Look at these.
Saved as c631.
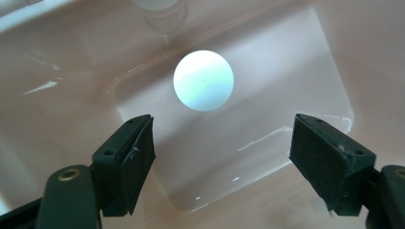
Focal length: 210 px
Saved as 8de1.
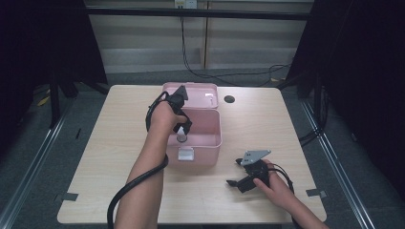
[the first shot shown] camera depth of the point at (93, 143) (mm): 188
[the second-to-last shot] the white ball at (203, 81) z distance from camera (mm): 135
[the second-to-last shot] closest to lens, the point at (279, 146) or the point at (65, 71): point at (65, 71)
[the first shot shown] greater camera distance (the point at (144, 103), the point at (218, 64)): point at (144, 103)
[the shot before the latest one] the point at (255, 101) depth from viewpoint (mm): 196
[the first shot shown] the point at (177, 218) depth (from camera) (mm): 206
